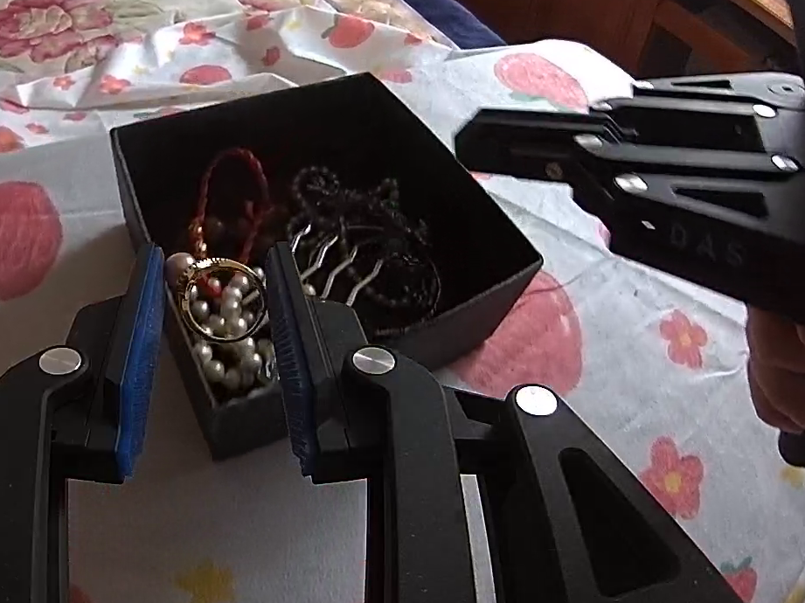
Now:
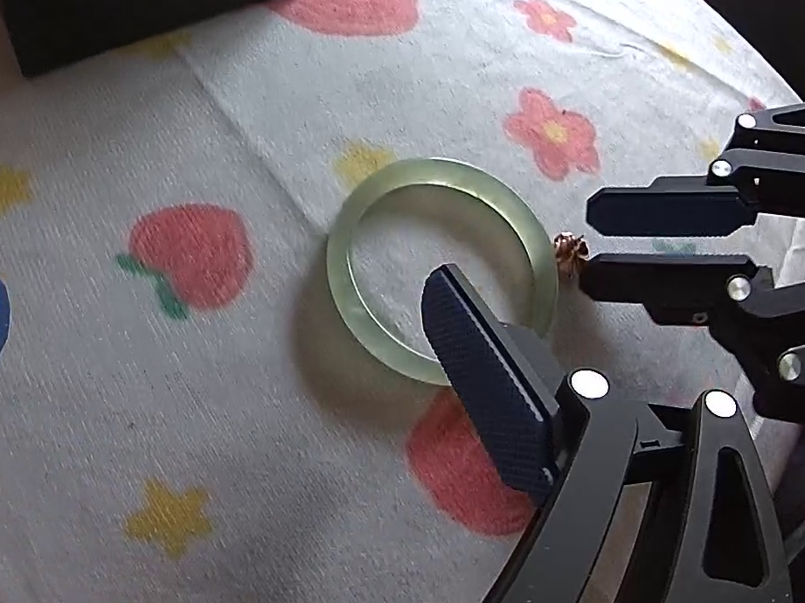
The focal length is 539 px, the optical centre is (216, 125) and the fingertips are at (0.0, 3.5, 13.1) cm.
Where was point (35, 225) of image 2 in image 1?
out of view
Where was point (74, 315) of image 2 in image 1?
out of view
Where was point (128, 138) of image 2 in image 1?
[327, 537]
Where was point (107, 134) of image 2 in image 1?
[306, 532]
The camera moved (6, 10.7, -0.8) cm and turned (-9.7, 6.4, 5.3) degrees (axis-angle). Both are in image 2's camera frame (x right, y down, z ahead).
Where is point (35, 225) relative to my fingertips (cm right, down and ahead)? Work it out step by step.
Match in image 1: out of view, so can't triangulate
Estimated depth ≈ 15.1 cm
Right of the camera ≈ -5.4 cm
Down from the camera ≈ 2.9 cm
Offset = (right, down, depth) - fingertips = (-5.4, 2.9, 15.1) - (0.0, 3.5, 13.1) = (-5.4, -0.6, 2.0) cm
Between the fingers? no
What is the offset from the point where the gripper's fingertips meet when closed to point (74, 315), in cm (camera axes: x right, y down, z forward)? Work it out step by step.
Match in image 1: out of view, so can't triangulate
Estimated depth ≈ 13.2 cm
Right of the camera ≈ -3.7 cm
Down from the camera ≈ 5.0 cm
Offset = (right, down, depth) - fingertips = (-3.7, 5.0, 13.2) - (0.0, 3.5, 13.1) = (-3.7, 1.5, 0.1) cm
Between the fingers? maybe
